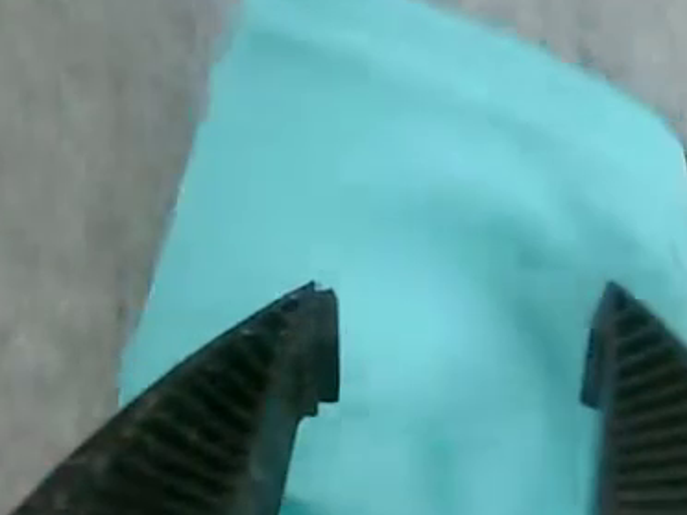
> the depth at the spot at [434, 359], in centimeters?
I'd say 18.4 cm.
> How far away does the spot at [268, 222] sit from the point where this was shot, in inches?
That's 7.2 in.
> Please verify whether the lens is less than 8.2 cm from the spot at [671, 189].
no
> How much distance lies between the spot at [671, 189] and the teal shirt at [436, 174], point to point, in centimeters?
roughly 5.1 cm
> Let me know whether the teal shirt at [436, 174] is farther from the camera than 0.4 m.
no
